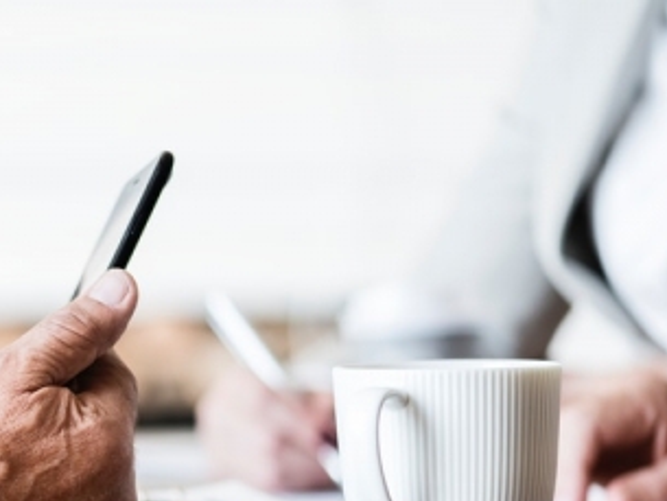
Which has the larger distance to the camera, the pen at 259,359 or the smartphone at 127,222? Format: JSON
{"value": "pen"}

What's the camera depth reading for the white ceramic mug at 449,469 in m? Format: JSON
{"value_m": 0.854}

